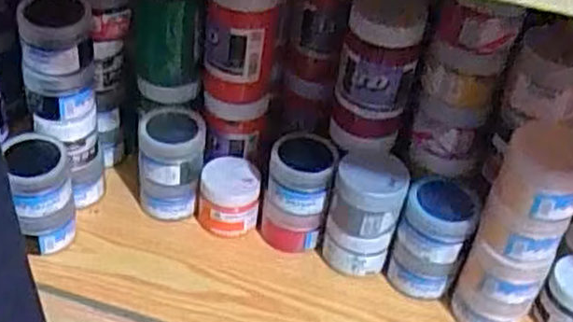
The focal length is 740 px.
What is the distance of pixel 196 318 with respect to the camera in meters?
0.63

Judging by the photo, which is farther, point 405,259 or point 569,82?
point 405,259

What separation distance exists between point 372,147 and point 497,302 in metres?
0.16

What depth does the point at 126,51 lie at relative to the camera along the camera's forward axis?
0.68 metres

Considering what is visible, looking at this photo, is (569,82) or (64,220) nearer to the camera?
(569,82)

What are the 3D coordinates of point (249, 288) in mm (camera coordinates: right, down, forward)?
(-33, 113, 657)

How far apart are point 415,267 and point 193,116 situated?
239 millimetres

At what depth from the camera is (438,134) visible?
629mm

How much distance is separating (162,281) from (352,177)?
19.2 cm

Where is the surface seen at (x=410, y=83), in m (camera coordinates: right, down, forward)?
(0.099, -0.063, 0.605)

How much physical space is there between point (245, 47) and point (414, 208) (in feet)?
0.64

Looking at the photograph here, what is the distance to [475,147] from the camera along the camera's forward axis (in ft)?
2.04

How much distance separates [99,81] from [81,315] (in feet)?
0.71

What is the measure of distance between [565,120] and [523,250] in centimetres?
10.2

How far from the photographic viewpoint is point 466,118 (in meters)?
0.61

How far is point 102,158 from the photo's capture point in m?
0.70

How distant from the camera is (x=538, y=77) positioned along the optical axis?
0.56 meters

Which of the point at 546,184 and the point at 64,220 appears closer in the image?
the point at 546,184

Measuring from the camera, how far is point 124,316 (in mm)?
634

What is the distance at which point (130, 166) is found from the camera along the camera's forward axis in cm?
75.3

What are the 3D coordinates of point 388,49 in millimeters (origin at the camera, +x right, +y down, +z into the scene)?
(80, -88, 584)
